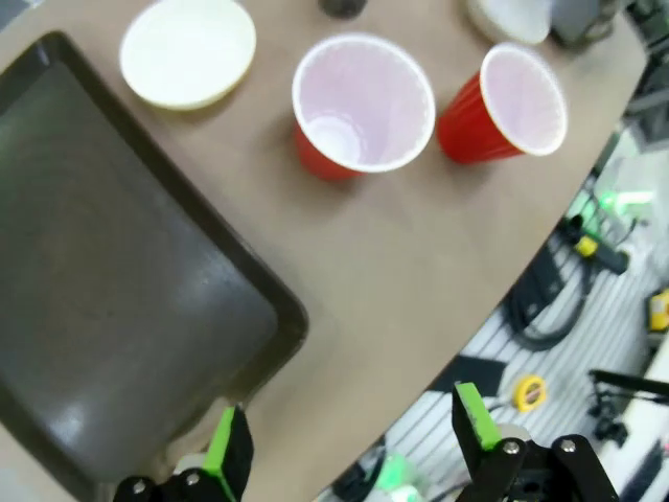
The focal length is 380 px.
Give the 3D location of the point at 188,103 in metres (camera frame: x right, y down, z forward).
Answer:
(-0.111, -0.117, 0.259)

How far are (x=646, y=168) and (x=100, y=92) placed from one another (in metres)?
0.873

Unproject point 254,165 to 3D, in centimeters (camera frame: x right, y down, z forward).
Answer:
(-6.9, -7.9, 31.8)

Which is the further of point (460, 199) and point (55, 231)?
point (460, 199)

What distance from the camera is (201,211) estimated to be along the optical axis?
292mm

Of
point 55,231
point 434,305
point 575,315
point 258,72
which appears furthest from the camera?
point 575,315

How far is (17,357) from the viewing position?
0.249 metres

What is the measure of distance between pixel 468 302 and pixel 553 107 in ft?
0.689

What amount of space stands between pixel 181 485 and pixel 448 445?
0.540 metres

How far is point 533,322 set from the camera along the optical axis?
56.6 cm

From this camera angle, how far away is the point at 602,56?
464 millimetres

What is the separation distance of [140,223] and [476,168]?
332mm

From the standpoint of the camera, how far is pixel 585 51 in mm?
448

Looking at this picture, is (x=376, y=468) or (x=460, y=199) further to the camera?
(x=376, y=468)

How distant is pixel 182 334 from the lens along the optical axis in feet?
0.975

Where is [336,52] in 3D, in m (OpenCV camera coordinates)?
(0.001, -0.144, 0.243)

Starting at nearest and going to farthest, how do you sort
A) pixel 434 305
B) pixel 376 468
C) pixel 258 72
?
1. pixel 258 72
2. pixel 434 305
3. pixel 376 468

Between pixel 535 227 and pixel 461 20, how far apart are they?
26.7 cm

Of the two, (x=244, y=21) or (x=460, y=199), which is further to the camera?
(x=460, y=199)

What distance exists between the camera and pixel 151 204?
0.959 ft

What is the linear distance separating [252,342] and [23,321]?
0.217 meters

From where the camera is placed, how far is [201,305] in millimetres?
303

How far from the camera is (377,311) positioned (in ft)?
1.132
